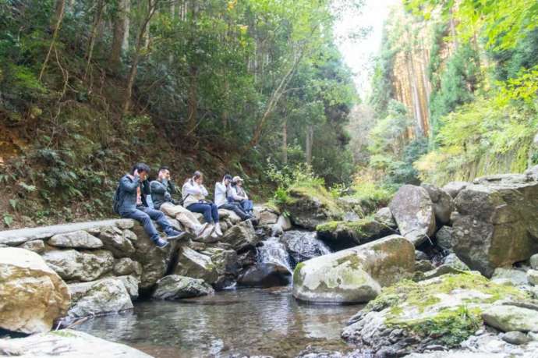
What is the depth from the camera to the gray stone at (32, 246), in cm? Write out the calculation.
Opposite edges: (22, 243), (43, 251)
Real span across the line of sight: about 36.2 cm
Span in the image = sqrt((43 - 22)^2 + (251 - 243)^2) = 22 px
Focal length: about 390 px
Distance = focal length * real span / span in the image = 390 * 36.2 / 22 = 641.7 cm
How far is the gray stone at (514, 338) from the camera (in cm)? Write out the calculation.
Opposite edges: (502, 335), (531, 339)
Real span across the line of sight: about 23.9 cm
Span in the image = sqrt((531 - 502)^2 + (339 - 335)^2) = 29 px
Distance = focal length * real span / span in the image = 390 * 23.9 / 29 = 321.4 cm
